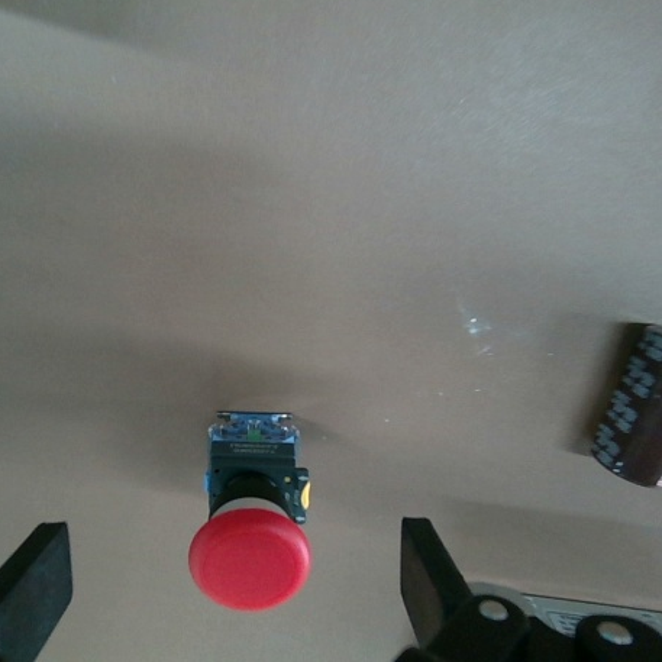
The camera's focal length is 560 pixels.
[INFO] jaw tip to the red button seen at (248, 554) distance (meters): 0.014
